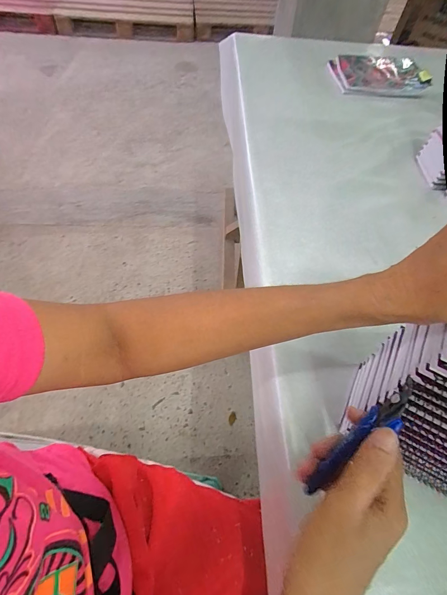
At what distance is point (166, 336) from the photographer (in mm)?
258

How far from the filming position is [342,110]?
665 mm

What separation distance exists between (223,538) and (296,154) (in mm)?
637

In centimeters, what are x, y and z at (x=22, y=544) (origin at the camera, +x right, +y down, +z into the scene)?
(-12.7, 15.6, 20.0)

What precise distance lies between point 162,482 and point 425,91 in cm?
92.0

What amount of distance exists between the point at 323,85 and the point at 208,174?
1.09 meters

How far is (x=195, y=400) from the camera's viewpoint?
3.725 feet

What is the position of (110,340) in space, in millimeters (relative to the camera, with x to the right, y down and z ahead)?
(-94, 36, 263)

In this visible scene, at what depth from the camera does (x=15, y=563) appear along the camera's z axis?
0.19 metres

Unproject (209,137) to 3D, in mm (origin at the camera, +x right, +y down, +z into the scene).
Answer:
(-82, -925, 1823)

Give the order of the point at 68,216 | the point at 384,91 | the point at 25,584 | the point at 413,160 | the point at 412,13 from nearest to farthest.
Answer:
the point at 25,584 < the point at 413,160 < the point at 384,91 < the point at 412,13 < the point at 68,216

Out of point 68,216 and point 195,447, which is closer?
point 195,447

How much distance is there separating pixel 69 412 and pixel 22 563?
1.00m

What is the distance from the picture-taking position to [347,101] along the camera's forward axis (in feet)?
2.24

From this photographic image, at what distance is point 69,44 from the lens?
80.61 inches

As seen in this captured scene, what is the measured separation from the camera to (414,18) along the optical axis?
88.9 cm

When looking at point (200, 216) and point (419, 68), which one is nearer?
point (419, 68)

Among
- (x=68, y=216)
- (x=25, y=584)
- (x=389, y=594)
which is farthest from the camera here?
(x=68, y=216)

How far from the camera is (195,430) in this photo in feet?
3.58

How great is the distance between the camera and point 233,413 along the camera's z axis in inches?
43.84

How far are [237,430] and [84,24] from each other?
2.68 meters

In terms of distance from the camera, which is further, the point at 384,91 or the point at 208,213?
the point at 208,213

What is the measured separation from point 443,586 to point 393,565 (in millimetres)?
42
